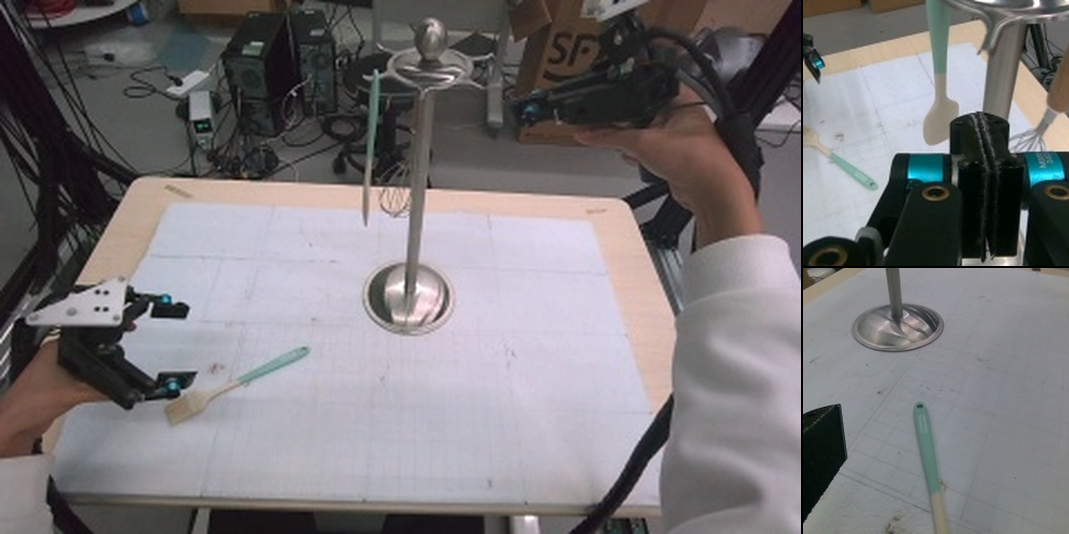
Need depth of the spot at pixel [870, 74] from the camera.
(A) 123.5 cm
(B) 68.8 cm
(B)
Need depth of the spot at pixel [973, 128] from the camera.
(A) 6.5 cm
(B) 10.8 cm
(B)
Need depth of the spot at pixel [997, 180] from the camera.
(A) 4.2 cm
(B) 8.2 cm
(B)
Need depth of the spot at pixel [885, 141] from the camera.
(A) 57.7 cm
(B) 93.5 cm
(A)
Need depth of the spot at pixel [1019, 176] from the camera.
(A) 1.7 cm
(B) 0.8 cm
(C) 3.8 cm
(D) 8.1 cm
(D)
Need depth of the spot at pixel [852, 43] from the camera.
(A) 95.9 cm
(B) 51.4 cm
(C) 179.1 cm
(C)
How far is the spot at pixel [919, 133] from me, looking through this camera?
(A) 27.5 cm
(B) 125.7 cm
(C) 58.8 cm
(C)
